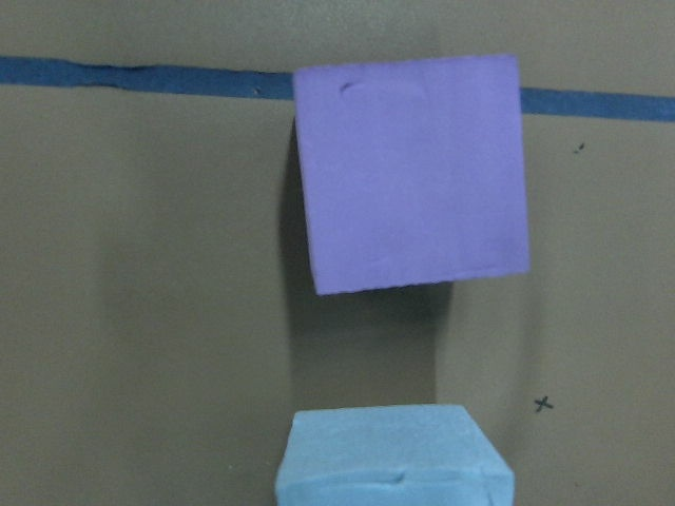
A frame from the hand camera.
Question: Give a pixel on the purple block, and its distance along the optical axis in centimetres.
Answer: (411, 175), 13 centimeters

Question: Find the real distance, not the image one, between the point at (2, 167) and the point at (292, 328). Round it.
Answer: Around 12 centimeters, point to point.

